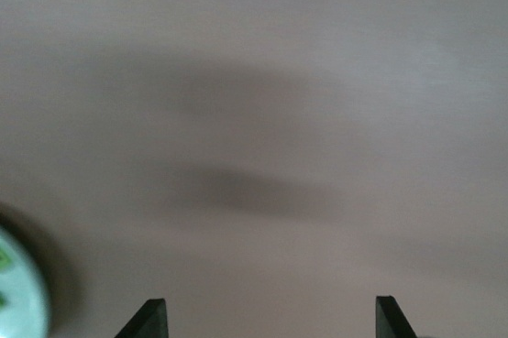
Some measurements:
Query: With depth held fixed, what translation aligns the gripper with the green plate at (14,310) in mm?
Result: You'd go 245 millimeters to the left and 84 millimeters down.
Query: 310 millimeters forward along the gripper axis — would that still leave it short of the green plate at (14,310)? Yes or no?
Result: no
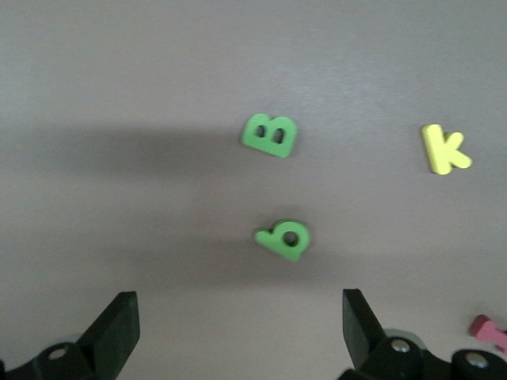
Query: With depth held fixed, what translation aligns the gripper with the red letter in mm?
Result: You'd go 171 millimeters to the right and 63 millimeters down.
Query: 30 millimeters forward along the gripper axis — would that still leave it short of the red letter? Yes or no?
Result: yes
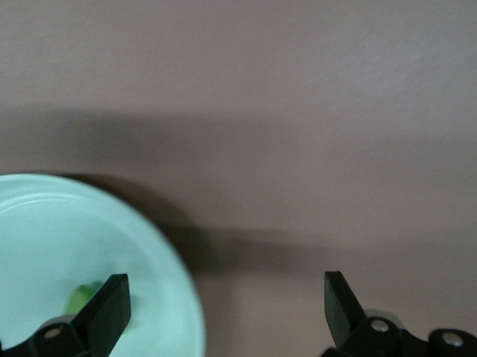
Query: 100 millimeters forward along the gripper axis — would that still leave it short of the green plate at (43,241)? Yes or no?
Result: no
